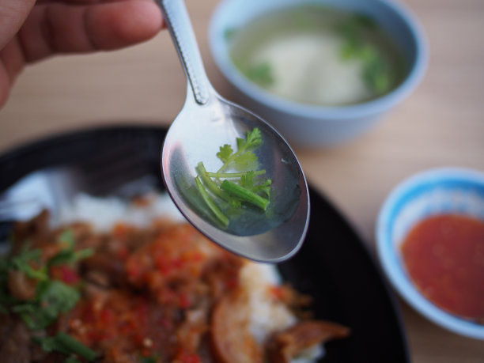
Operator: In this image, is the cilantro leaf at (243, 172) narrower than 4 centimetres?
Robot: Yep
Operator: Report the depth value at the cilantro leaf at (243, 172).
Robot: About 17.9 centimetres
